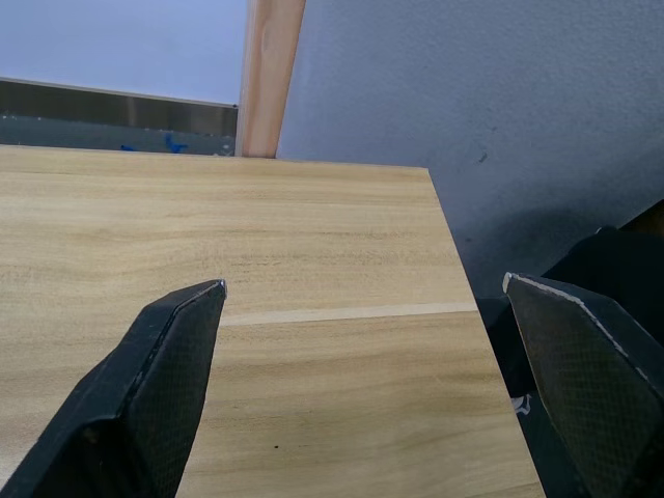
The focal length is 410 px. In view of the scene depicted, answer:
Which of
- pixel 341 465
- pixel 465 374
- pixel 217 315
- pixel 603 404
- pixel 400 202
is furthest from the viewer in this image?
pixel 400 202

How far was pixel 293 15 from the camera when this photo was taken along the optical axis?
0.575 feet

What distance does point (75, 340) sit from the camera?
151mm

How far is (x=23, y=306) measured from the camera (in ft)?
0.503

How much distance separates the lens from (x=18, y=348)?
0.145 meters

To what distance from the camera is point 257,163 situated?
0.224m

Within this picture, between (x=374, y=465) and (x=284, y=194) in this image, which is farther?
(x=284, y=194)

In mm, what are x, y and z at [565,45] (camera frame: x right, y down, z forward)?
(288, -247, 496)

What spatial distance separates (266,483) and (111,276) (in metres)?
0.103

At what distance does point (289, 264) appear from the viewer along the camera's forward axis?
19.3 cm

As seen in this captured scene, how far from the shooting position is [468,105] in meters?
0.590

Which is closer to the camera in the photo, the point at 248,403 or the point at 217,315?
the point at 217,315

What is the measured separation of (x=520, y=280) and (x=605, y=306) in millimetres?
26

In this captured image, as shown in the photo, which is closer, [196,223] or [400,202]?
[196,223]

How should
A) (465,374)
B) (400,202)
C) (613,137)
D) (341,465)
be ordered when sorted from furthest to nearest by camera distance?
(613,137), (400,202), (465,374), (341,465)

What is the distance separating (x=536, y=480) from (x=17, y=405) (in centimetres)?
19.7

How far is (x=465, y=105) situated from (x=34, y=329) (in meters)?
0.586

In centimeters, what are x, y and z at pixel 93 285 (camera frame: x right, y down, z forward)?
(-9.9, 1.7, 16.5)

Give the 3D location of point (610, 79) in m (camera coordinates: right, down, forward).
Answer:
(0.354, -0.211, 0.511)

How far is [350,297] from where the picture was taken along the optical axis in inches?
7.51

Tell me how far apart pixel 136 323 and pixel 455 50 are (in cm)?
57.4

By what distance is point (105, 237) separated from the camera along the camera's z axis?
17.8 cm

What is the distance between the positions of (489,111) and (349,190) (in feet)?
1.485
